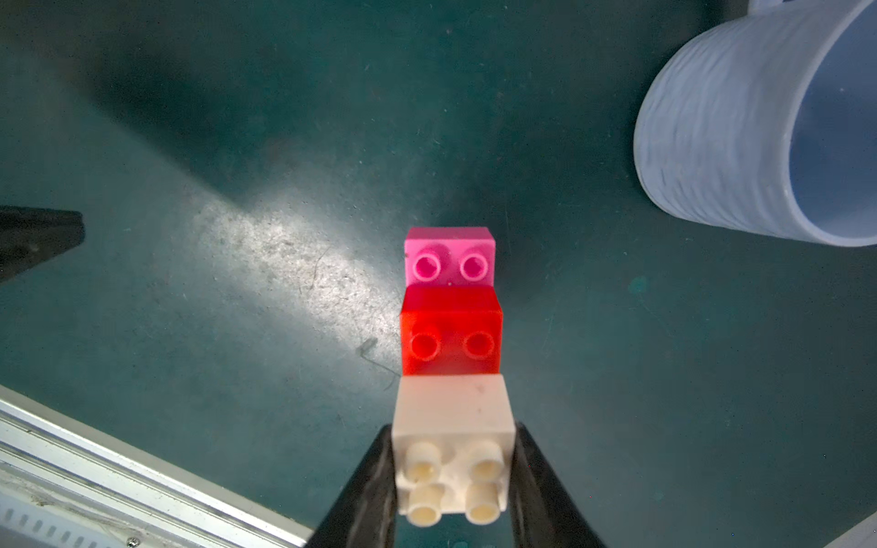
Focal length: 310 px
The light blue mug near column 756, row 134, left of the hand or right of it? Right
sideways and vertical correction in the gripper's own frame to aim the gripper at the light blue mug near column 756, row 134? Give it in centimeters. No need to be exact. Right 12 cm, up 8 cm
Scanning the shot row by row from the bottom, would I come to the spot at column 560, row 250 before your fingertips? No
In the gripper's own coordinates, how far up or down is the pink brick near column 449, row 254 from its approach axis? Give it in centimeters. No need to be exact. Up 4 cm
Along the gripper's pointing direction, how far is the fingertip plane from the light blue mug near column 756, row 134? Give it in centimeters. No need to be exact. 6 cm
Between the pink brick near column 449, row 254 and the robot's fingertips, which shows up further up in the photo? The pink brick near column 449, row 254
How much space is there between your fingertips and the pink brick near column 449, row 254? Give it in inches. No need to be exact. 2 in
